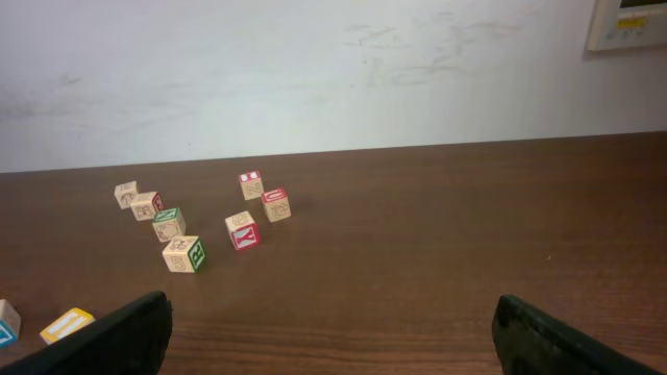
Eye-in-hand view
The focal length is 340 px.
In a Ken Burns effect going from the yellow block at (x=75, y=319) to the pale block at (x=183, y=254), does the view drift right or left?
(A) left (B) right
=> B
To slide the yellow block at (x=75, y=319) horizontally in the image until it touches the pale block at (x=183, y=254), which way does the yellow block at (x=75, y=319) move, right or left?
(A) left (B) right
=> B
